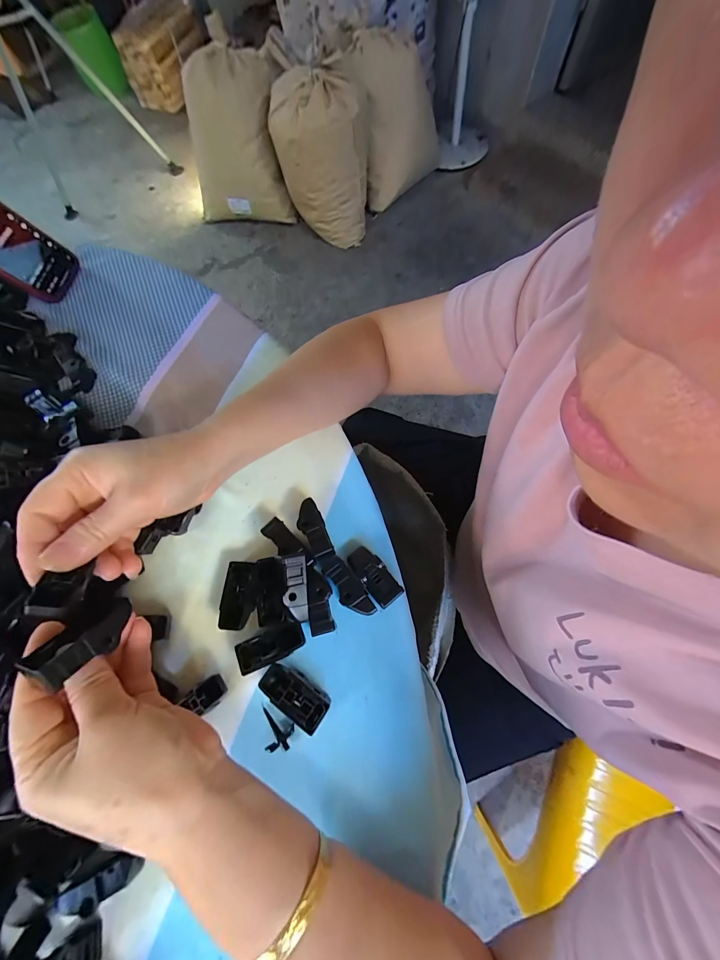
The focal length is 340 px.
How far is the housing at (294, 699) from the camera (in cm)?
24.1
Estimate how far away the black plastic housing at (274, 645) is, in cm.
25.2
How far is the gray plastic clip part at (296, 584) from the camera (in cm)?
24.5
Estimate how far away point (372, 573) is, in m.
0.260
